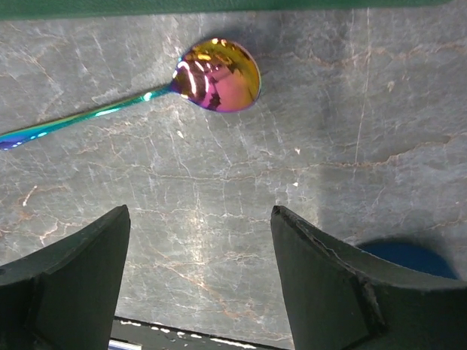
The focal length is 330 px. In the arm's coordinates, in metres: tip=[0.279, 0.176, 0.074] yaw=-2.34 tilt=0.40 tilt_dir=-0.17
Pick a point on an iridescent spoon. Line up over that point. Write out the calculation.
Iridescent spoon: pixel (217, 74)
Where the gripper would land: (225, 147)
Gap right in the picture ≈ -0.001 m
Gap up in the picture ≈ 0.054 m
Picture right, in the arm's axes = (cos(yaw), sin(yaw)) = (cos(-2.34), sin(-2.34)) = (-0.696, -0.718)
Picture up, in the arm's axes = (-sin(yaw), cos(yaw)) = (0.718, -0.696)
Move = gap right * picture right + gap up * picture up = -0.001 * (-0.696, -0.718) + 0.054 * (0.718, -0.696) = (0.039, -0.037) m
Goal = tip + move = (0.279, 0.176) + (0.039, -0.037) = (0.318, 0.139) m
Distance to move = sqrt(0.039^2 + (-0.037)^2) = 0.054 m
Lined up to begin with (within 0.02 m)? 0.054 >= 0.02, so no
